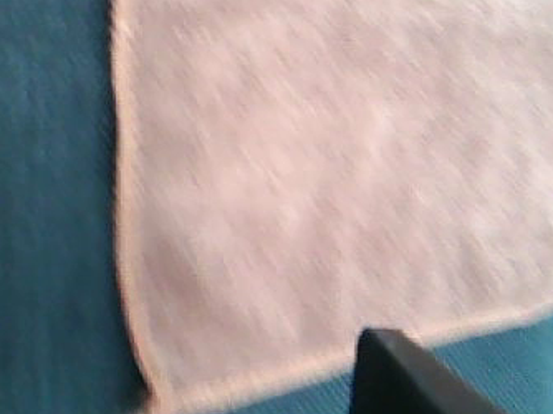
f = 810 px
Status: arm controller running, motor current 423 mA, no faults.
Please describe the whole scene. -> A fuzzy, pale pinkish cloth with a stitched edge lies on a dark teal surface. A black tip, likely part of the gripper, pokes in at the bottom, and the picture is rather blurry.
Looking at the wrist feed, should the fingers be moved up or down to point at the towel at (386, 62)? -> Up
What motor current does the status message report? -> The reported motor current is 423 mA.
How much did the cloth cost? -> Can't tell from a photo
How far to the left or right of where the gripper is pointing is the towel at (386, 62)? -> 5.8 cm right
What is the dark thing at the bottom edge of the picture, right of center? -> Probably part of the gripper
